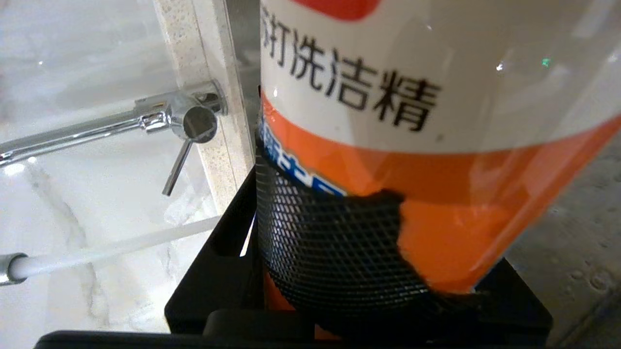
Q1. Is pixel (x=252, y=36) in front of pixel (x=28, y=182), as seen from the camera?
A1. Yes.

Q2. Is pixel (x=28, y=109) in front of pixel (x=141, y=174), as seen from the camera?
A2. Yes.

Q3. What's the distance to pixel (x=151, y=138) from the camera position?
A3. About 47.5 centimetres.

